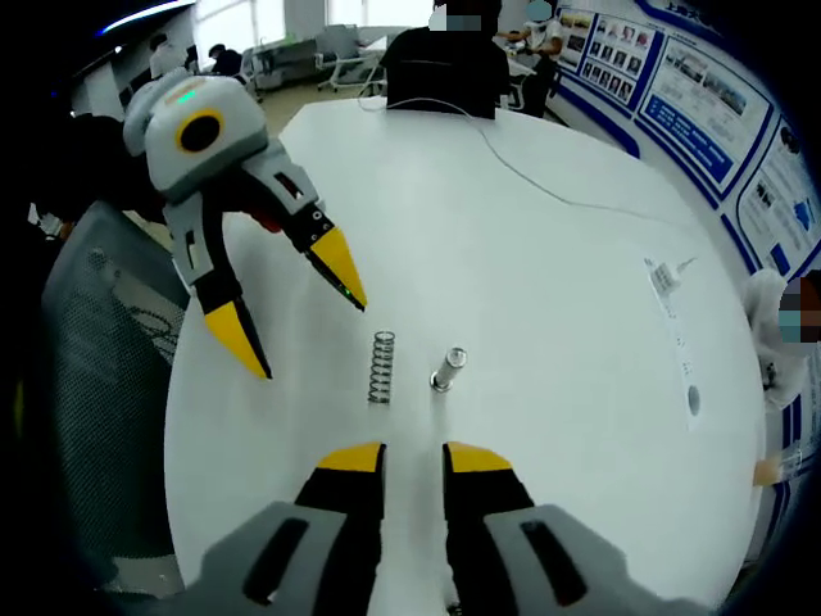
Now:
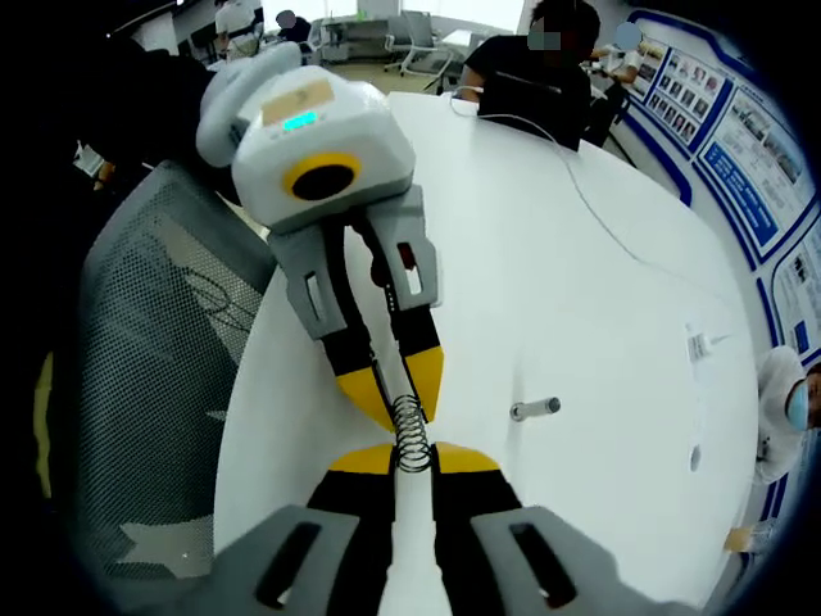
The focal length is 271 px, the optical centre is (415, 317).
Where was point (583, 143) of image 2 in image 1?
[498, 111]
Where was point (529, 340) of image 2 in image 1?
[443, 302]
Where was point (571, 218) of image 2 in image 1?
[486, 178]
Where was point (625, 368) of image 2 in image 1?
[573, 314]
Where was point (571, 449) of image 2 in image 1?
[520, 414]
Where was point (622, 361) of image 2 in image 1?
[568, 307]
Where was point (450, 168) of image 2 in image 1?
[355, 159]
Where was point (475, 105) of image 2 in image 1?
[384, 99]
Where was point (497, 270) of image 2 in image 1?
[400, 239]
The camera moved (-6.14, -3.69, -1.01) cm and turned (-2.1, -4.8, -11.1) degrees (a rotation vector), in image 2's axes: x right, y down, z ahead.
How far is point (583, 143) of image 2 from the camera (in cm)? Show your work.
Match in image 1: (498, 111)
Lens distortion: too large to triangulate
Depth ≈ 45.5 cm
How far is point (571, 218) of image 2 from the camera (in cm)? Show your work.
Match in image 1: (486, 178)
Lens distortion: too large to triangulate
Depth ≈ 31.9 cm
